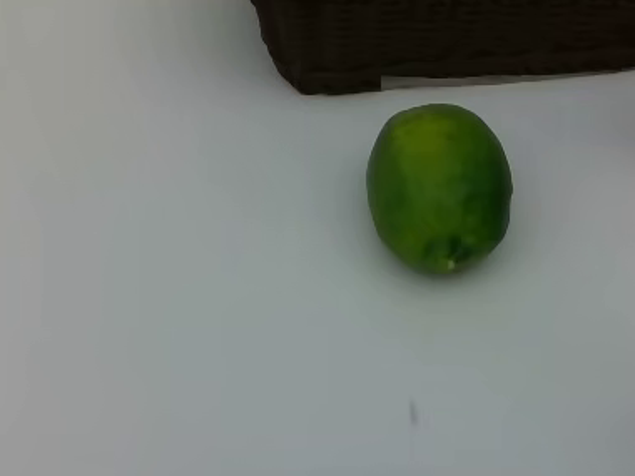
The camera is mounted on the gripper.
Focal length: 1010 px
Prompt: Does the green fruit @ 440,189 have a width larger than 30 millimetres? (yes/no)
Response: yes

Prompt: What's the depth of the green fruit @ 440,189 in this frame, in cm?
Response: 41.9

